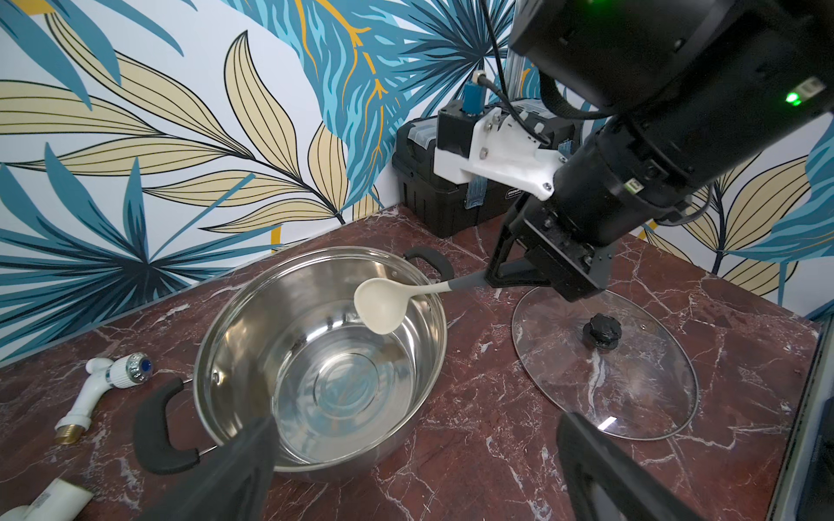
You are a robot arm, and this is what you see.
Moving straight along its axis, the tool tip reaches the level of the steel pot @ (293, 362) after 24.5 cm.
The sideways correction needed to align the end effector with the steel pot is 17.3 cm to the left.
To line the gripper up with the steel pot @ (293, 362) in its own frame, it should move 17.3 cm to the left and 22.1 cm down.
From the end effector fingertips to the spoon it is 31.6 cm.
